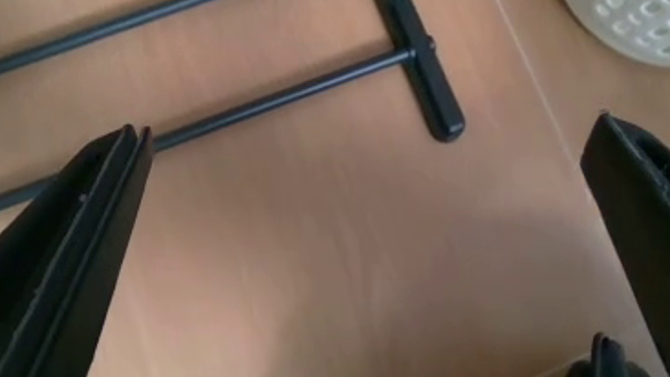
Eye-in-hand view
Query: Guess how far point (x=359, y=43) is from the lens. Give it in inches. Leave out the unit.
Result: 30.9
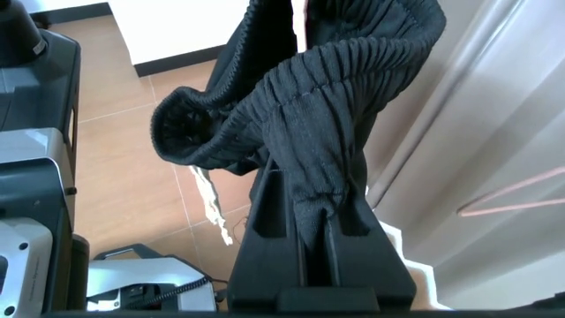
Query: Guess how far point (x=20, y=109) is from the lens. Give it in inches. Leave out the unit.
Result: 15.9
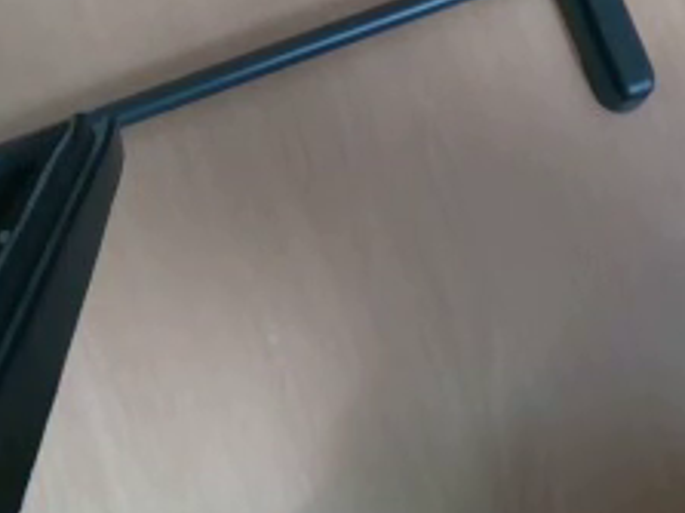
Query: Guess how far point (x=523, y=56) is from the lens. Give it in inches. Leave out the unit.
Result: 29.1
